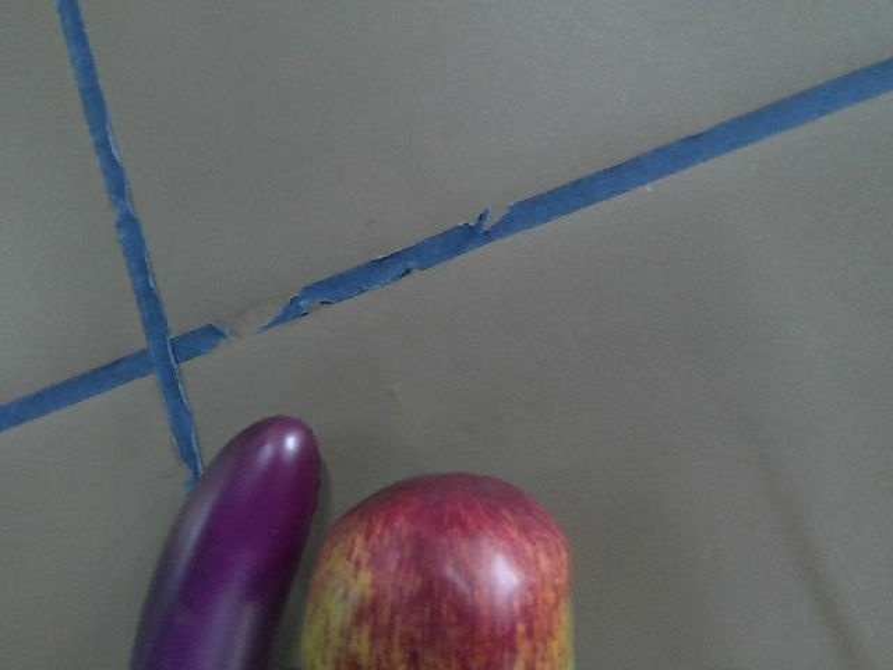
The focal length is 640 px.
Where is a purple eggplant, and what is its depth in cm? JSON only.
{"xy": [230, 554], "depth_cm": 19.0}
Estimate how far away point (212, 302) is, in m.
0.241
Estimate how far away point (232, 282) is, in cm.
24.0
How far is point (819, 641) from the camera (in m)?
0.190
